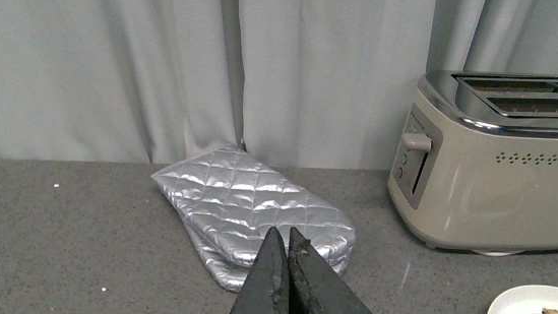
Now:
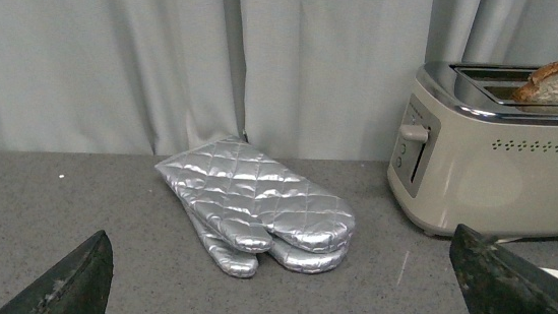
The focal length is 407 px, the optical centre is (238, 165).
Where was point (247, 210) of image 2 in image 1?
[245, 222]
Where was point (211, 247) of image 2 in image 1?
[208, 261]
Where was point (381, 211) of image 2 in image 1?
[382, 223]
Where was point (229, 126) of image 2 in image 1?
[227, 134]
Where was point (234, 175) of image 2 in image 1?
[232, 185]
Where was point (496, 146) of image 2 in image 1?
[500, 159]
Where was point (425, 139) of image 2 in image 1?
[428, 148]
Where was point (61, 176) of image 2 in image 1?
[56, 185]
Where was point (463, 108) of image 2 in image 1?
[466, 119]
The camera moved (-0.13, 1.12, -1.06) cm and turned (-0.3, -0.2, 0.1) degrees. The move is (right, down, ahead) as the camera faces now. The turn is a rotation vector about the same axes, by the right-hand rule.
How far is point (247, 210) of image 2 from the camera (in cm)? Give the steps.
In image 1: (245, 222)
Lens distortion: small
Without the rotation = (245, 222) rotated by (0.3, 0.2, -0.1) degrees = (247, 220)
Parallax in y = 220 - 210 = 10 px
Pixels from centre = 220 - 165 = 55 px
Depth = (focal length * move down - pixels from centre * move ahead) / parallax = (407 * 1.12 - 55 * (-1.06)) / 10 = (455.84 - (-58.3)) / 10 = 514.14 / 10 = 51.4 cm
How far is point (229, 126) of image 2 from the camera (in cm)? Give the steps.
In image 1: (227, 134)
Lens distortion: small
Without the rotation = (227, 134) rotated by (0.3, 0.2, -0.1) degrees = (228, 132)
Parallax in y = 132 - 126 = 6 px, too small to triangulate
Depth ~ 64.8 cm
